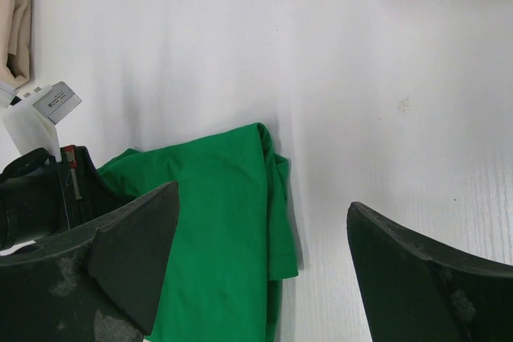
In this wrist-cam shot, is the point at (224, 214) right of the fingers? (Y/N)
N.
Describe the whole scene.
A folded green cloth lies on a pale surface between two dark gripper fingers. On the left, a black item with a white tag rests against the cloth, and a bit of beige fabric shows in the top left corner. The right side of the surface is mostly bare, with a small yellowish mark on it.
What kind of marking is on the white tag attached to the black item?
A grey label with small dark print
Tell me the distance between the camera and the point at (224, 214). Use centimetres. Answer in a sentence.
I'd say 29.9 cm.
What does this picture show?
A gripper's two dark fingers are over a pale surface with a folded green cloth, a black item with a white tag and a bit of beige fabric.
